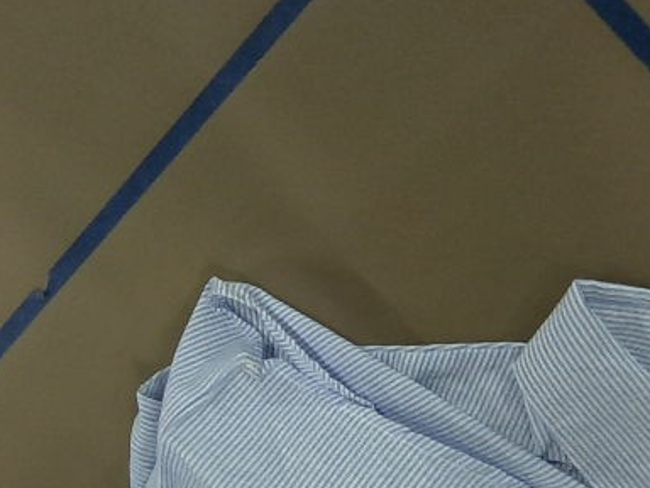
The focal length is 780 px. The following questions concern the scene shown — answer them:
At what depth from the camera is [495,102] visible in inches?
11.99

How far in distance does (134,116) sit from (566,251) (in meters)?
0.188

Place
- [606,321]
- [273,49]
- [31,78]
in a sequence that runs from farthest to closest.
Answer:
1. [31,78]
2. [273,49]
3. [606,321]

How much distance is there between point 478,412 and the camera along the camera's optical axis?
0.318 metres

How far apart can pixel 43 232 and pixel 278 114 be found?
0.419 ft

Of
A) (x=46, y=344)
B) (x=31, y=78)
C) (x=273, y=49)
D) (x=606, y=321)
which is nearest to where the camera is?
(x=606, y=321)

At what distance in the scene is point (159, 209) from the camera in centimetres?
34.6

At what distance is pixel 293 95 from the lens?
32.3cm

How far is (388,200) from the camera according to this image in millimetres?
322

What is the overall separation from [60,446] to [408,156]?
0.228 m

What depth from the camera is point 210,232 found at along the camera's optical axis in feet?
1.123

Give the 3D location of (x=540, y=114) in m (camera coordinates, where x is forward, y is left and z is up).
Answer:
(0.301, -0.082, 0.049)

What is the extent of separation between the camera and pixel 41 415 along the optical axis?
0.388m

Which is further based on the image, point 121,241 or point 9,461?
point 9,461

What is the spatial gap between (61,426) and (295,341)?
140 millimetres

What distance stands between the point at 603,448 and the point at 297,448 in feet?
0.402

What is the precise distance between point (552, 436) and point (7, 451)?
27.2 cm

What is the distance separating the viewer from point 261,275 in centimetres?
34.1

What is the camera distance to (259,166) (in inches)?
13.10

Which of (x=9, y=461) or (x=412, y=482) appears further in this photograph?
(x=9, y=461)

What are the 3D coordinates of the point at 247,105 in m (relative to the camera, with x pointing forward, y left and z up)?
(0.330, 0.032, 0.057)

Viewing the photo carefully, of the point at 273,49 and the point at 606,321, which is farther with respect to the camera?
the point at 273,49

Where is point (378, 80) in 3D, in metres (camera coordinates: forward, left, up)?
(0.314, -0.021, 0.064)
